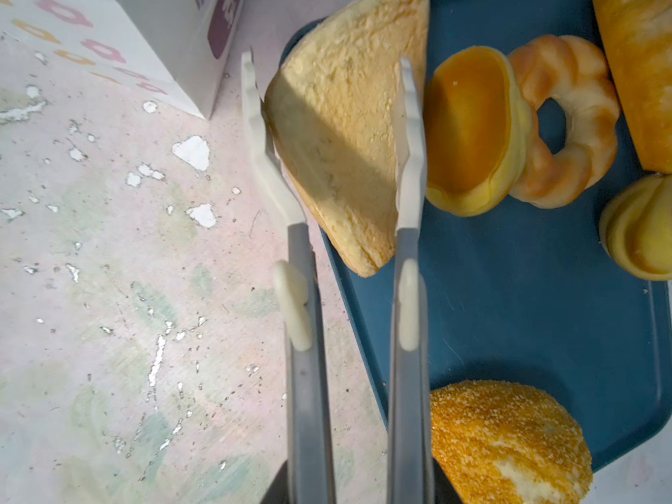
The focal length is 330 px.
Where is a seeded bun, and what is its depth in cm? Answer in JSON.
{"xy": [508, 451], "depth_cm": 22.1}
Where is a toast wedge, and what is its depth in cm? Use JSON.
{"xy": [345, 129], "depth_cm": 13.5}
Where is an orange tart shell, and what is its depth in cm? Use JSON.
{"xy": [473, 129], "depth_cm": 17.8}
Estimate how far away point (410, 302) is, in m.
0.079
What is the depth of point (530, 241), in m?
0.260
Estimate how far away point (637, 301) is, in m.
0.298
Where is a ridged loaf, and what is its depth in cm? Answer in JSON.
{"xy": [657, 68], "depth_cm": 20.0}
